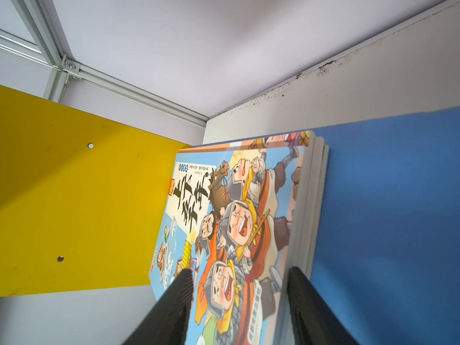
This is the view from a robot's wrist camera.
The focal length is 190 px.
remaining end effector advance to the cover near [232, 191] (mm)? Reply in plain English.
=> The remaining forward travel before the fingers are even with the cover near [232, 191] is 64 mm.
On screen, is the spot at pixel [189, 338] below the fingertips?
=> Yes.
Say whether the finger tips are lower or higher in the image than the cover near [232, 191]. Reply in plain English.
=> The finger tips are lower in the image.
